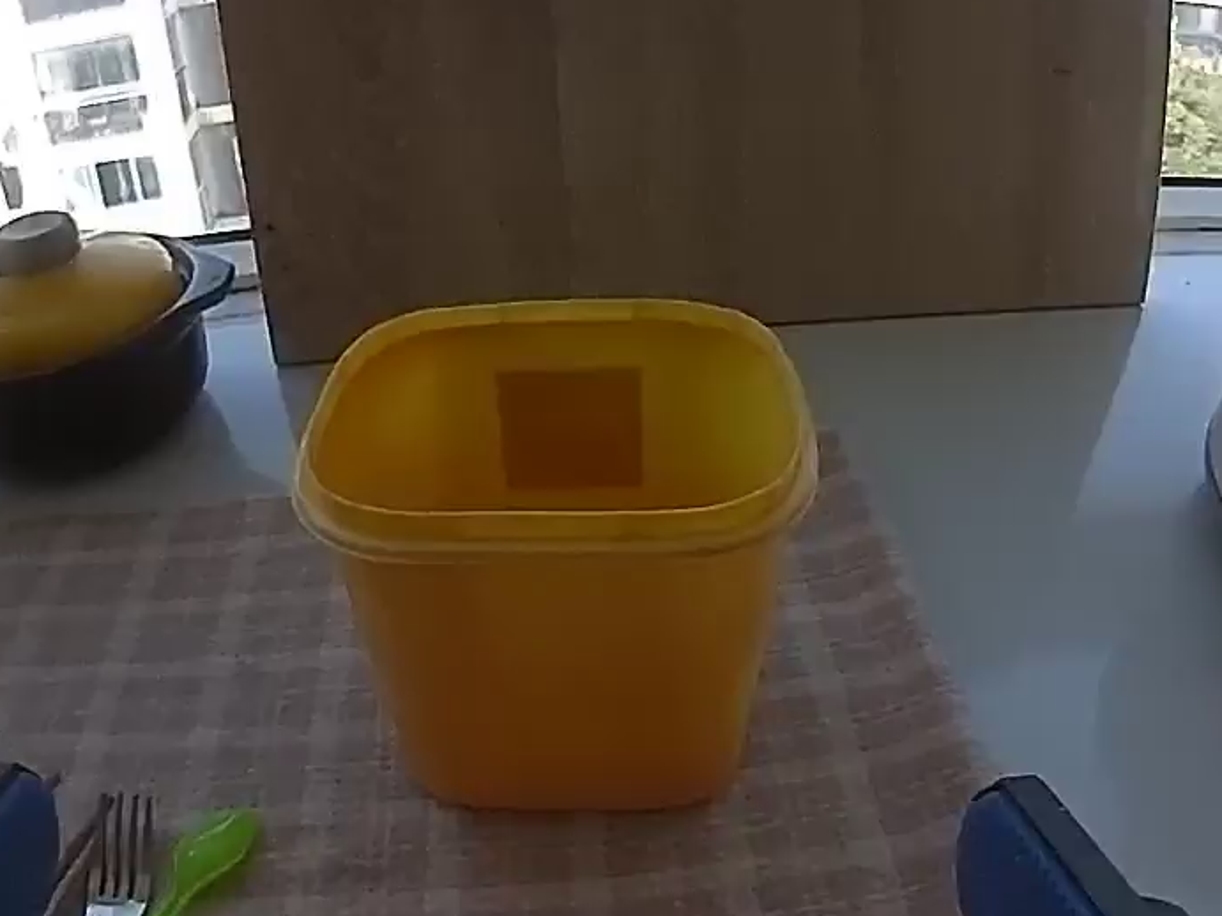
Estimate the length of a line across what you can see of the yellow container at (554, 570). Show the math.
Physical span ≈ 17.1 cm
Opposite edges: (556, 301), (556, 810)
Apparent span = 810 - 301 = 509 px
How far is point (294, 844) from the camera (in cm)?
36.0
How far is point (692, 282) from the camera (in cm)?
60.8
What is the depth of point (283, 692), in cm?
41.8
